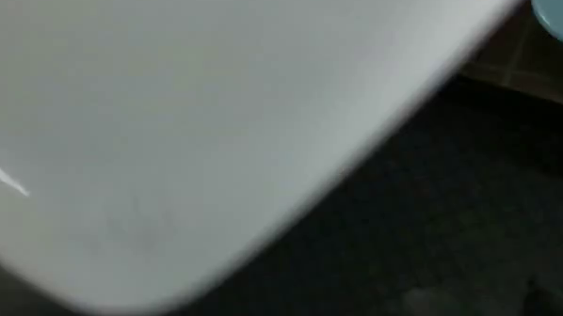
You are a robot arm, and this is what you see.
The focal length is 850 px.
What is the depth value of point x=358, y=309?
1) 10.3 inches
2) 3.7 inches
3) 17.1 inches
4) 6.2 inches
3) 17.1 inches
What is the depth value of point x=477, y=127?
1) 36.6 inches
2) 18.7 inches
2) 18.7 inches
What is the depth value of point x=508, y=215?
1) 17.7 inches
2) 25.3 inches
1) 17.7 inches
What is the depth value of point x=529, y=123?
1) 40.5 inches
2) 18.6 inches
2) 18.6 inches
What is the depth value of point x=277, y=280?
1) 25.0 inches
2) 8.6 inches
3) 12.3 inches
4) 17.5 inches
4) 17.5 inches
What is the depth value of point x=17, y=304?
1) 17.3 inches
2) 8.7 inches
1) 17.3 inches
